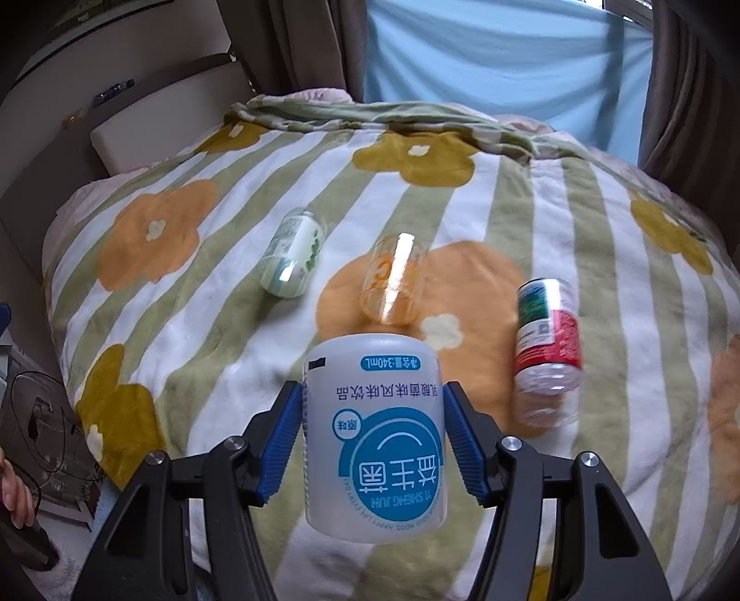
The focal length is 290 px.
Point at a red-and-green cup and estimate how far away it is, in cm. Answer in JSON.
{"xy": [548, 342], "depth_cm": 19.3}
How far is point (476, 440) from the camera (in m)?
0.081
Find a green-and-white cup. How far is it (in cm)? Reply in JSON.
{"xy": [292, 254], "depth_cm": 28.7}
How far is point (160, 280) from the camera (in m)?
0.367
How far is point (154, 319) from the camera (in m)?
0.318
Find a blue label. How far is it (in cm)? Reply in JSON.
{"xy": [375, 435], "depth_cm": 9.1}
